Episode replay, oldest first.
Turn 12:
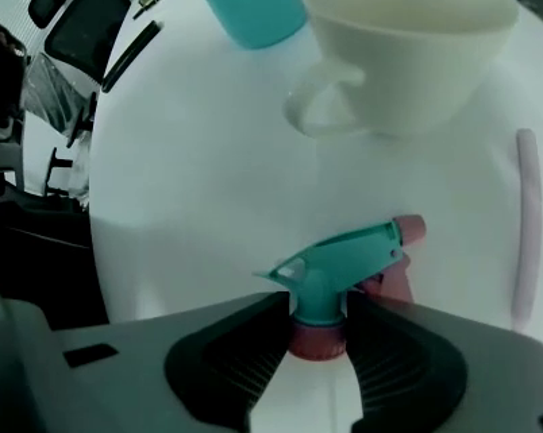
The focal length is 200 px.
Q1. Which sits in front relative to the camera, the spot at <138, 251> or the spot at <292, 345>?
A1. The spot at <292, 345>

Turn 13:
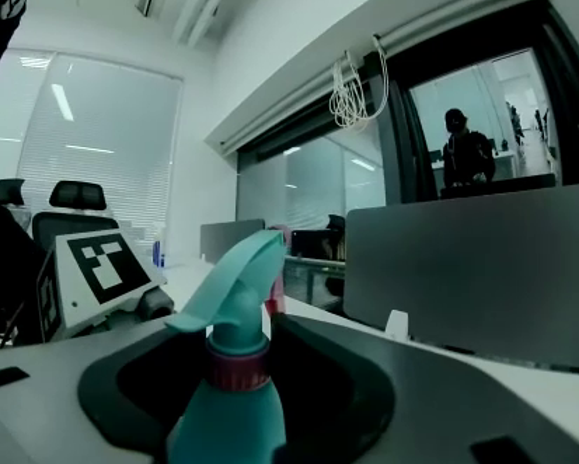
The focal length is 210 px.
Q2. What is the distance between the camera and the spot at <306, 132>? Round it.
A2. 147 cm

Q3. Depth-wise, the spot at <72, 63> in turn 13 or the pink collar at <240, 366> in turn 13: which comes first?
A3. The pink collar at <240, 366> in turn 13

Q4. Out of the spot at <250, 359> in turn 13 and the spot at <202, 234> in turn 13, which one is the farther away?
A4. The spot at <202, 234> in turn 13

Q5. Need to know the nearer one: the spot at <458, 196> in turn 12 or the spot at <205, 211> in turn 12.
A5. The spot at <458, 196> in turn 12

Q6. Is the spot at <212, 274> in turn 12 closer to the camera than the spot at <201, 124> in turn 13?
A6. Yes

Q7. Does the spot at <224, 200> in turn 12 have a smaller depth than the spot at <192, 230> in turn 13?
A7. Yes

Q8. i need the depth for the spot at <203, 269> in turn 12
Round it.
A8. 15 cm

